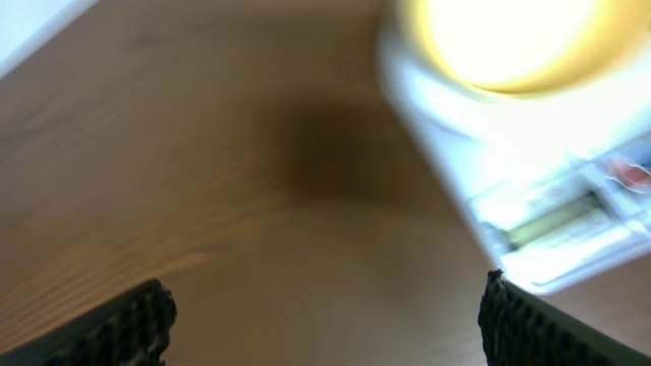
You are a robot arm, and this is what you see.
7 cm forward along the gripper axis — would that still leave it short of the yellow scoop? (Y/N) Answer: Y
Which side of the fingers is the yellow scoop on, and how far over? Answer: right by 11.8 cm
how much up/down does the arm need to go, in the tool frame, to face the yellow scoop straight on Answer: up by 5.9 cm
